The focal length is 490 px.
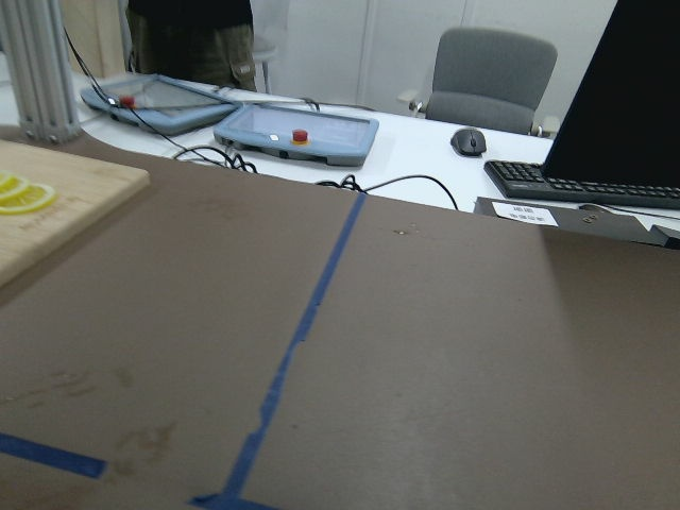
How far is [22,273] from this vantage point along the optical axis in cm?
38.2

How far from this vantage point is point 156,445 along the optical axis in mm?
275

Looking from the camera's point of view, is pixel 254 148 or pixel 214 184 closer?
pixel 214 184

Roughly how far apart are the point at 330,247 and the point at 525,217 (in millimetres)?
324

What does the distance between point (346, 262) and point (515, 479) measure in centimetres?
22.7

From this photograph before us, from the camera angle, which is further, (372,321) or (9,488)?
(372,321)

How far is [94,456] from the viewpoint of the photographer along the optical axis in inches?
10.46

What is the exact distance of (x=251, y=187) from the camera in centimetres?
54.9

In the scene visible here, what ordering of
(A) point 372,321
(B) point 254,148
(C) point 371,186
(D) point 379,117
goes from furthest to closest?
1. (D) point 379,117
2. (B) point 254,148
3. (C) point 371,186
4. (A) point 372,321

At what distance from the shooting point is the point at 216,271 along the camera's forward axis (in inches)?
16.44

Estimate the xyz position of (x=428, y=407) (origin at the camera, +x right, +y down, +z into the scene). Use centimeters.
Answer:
(5.8, 10.2, 32.4)

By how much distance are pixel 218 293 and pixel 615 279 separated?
0.382 m

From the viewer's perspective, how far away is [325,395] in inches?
12.62

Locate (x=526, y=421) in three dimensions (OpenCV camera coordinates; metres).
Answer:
(0.122, 0.111, 0.324)

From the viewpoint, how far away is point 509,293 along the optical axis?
0.441 m

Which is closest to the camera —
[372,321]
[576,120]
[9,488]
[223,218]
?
[9,488]

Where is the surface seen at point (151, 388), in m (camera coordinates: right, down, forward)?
(-0.118, 0.084, 0.307)

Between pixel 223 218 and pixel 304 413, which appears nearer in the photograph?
pixel 304 413

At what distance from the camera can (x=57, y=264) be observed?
0.396 meters

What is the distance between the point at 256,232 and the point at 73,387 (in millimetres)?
220

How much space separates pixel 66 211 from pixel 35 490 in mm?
280

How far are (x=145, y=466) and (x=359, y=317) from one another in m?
0.185

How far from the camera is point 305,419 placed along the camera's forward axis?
304 mm
